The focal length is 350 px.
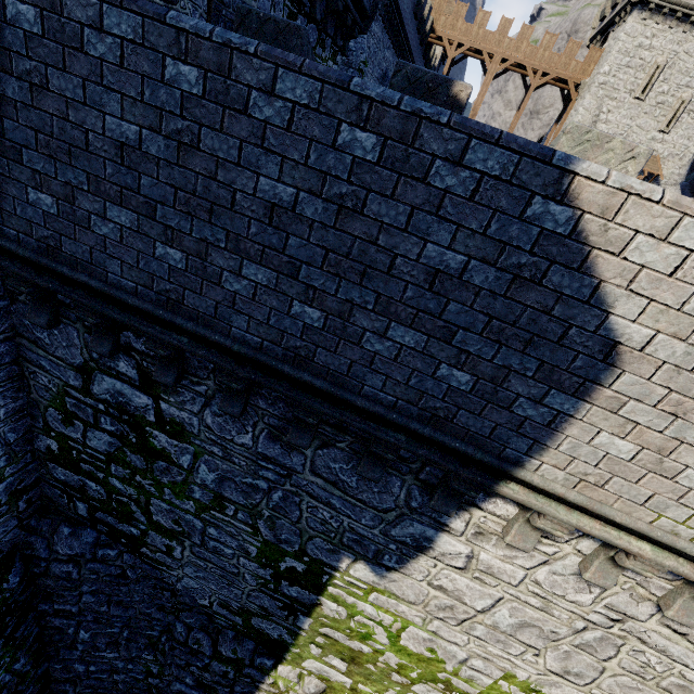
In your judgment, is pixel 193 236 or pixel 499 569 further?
pixel 499 569

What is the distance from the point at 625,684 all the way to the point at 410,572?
3.47 meters

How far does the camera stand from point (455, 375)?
10.5 feet

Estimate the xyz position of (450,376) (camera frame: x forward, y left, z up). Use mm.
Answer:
(3219, -961, -277)

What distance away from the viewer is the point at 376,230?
2848 mm

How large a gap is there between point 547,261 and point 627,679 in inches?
255

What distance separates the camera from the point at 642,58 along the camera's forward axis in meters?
26.7

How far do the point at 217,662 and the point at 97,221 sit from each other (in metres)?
9.24

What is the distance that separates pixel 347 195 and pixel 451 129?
2.85 feet

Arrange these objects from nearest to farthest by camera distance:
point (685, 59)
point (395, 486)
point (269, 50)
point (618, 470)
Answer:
point (269, 50)
point (618, 470)
point (395, 486)
point (685, 59)

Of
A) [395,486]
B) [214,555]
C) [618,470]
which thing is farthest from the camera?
[214,555]

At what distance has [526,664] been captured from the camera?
215 inches

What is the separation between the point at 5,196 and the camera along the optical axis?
368 cm

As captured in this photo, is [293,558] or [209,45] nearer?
[209,45]

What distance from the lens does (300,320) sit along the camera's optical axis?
3.38 meters

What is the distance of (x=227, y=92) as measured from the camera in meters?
2.71

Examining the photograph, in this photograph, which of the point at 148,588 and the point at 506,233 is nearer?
the point at 506,233

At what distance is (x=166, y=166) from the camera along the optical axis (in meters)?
3.08

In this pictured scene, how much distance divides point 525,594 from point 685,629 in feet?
6.04

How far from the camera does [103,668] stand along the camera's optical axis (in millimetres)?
8312

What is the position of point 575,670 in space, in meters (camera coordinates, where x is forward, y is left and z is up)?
(5.23, -3.44, -4.88)

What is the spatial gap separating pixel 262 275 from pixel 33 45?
8.78 feet

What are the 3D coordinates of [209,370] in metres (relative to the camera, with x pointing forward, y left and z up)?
(4.62, 1.83, -0.31)
